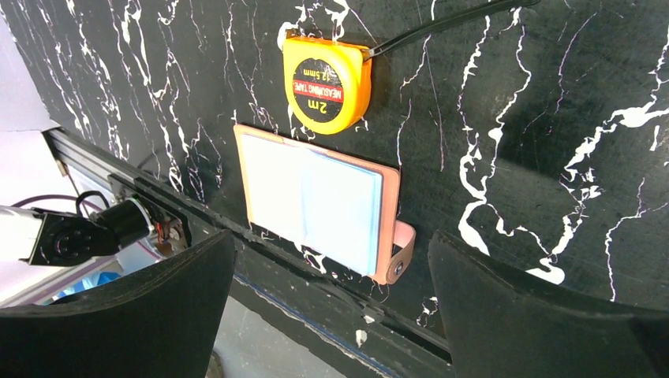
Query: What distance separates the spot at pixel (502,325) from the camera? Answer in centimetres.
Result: 8.3 cm from the camera.
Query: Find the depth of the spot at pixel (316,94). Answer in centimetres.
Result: The depth is 21.3 cm.
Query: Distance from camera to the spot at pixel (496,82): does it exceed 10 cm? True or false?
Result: true
